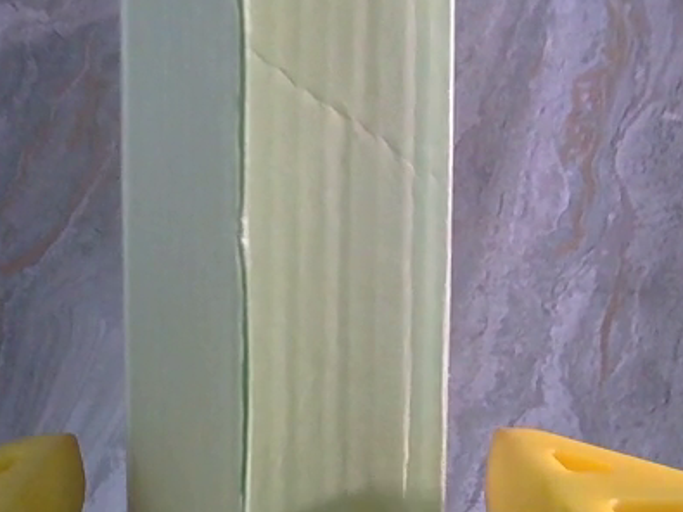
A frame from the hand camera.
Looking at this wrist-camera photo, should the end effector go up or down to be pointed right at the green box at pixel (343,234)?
Up.
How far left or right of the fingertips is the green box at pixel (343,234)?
Right: 0.8cm.
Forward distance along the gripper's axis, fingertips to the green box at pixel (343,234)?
1.1cm.
